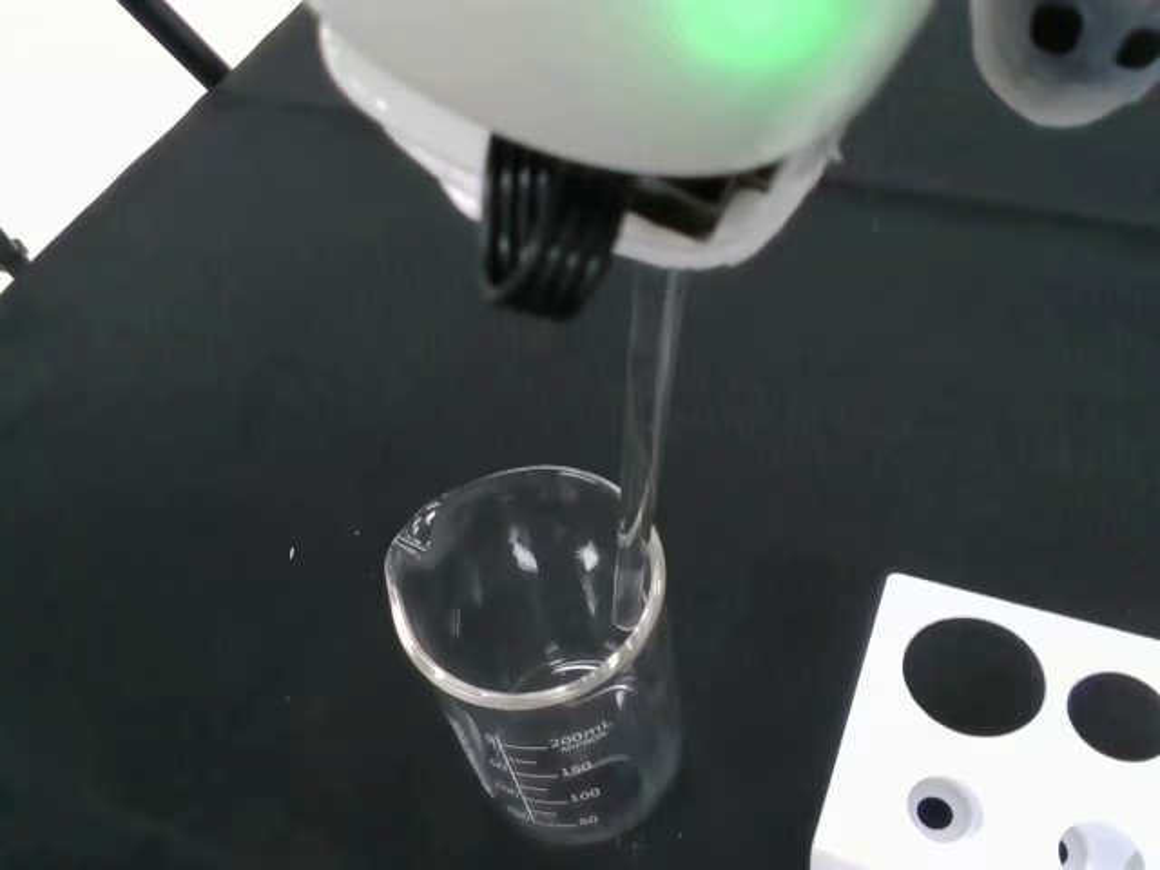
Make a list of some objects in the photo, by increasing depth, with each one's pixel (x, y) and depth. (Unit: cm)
white rack with holes: [981, 733]; 25.3 cm
clear glass beaker: [501, 586]; 31.1 cm

